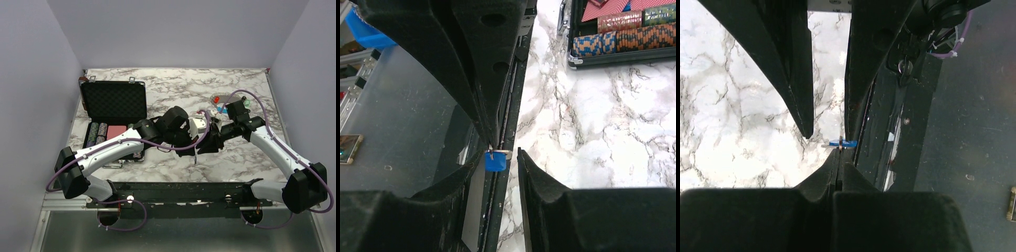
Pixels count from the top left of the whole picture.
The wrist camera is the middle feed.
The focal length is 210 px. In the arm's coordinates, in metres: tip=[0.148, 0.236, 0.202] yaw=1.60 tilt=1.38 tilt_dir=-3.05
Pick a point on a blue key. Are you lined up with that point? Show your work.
Blue key: pixel (495, 161)
Where the gripper would land, going straight down: (500, 154)
Gap right in the image ≈ -0.012 m
Gap up in the image ≈ 0.001 m
Image right, in the arm's axes = (cos(yaw), sin(yaw)) = (cos(1.60), sin(1.60)) = (-0.029, 1.000)
Image up, in the arm's axes = (-sin(yaw), cos(yaw)) = (-1.000, -0.029)
Move = gap right × image right + gap up × image up = -0.012 × (-0.029, 1.000) + 0.001 × (-1.000, -0.029) = (-0.001, -0.012) m
Goal = tip + move = (0.148, 0.236) + (-0.001, -0.012) = (0.147, 0.224) m
Length of the move = √((-0.001)² + (-0.012)²) = 0.012 m
Lined up (within 0.02 m)? 0.012 < 0.02, so yes
